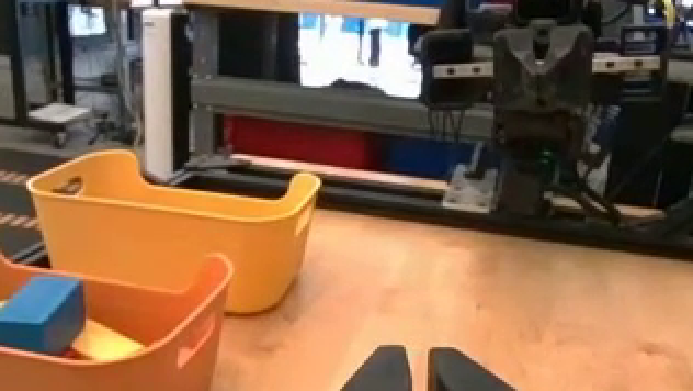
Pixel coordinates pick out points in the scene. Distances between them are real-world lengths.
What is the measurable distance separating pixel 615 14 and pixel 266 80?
2.149m

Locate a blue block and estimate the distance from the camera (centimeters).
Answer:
(33, 313), 36.5 centimeters

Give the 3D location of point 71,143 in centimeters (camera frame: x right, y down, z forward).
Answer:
(-177.0, -32.4, 463.3)

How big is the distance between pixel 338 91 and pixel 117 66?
281.8 cm

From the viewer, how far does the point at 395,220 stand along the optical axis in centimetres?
75.1

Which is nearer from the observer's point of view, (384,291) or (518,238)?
(384,291)

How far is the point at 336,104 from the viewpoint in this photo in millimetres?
2540

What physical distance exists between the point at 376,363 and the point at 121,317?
0.371 m

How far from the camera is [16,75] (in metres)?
4.709

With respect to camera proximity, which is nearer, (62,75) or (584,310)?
(584,310)

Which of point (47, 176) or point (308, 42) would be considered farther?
point (308, 42)

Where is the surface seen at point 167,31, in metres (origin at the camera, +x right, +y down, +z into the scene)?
(-0.675, -0.611, 2.763)

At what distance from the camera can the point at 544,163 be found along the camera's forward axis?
2.373 ft

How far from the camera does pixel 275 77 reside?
299.6cm

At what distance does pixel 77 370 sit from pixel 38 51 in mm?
5099

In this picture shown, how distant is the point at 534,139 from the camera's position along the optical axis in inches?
28.06

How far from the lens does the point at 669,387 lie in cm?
45.8

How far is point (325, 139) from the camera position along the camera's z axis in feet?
8.704
